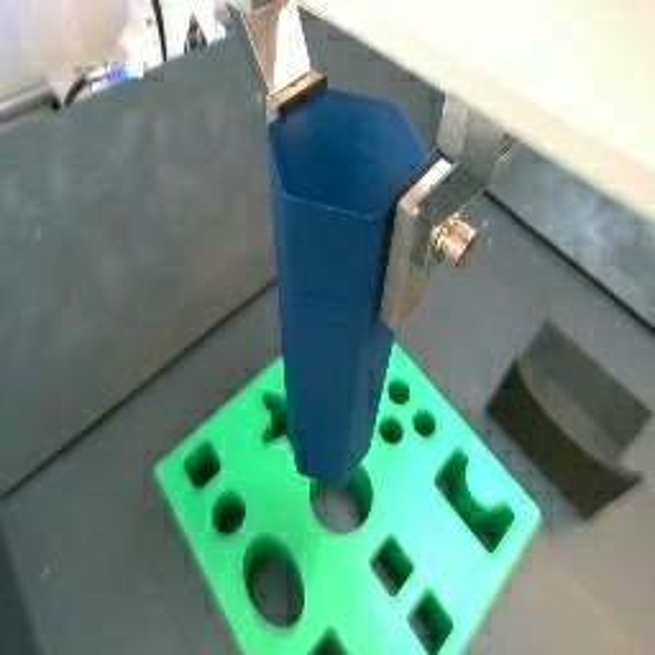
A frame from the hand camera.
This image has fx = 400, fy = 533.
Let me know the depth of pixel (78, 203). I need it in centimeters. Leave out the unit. 36.7
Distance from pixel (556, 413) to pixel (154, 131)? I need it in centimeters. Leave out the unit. 46.5
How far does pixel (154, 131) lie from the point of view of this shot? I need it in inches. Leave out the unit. 15.7
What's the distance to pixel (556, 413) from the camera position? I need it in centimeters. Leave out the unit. 41.4
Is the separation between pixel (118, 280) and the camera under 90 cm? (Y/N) Y
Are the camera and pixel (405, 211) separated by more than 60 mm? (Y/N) Y
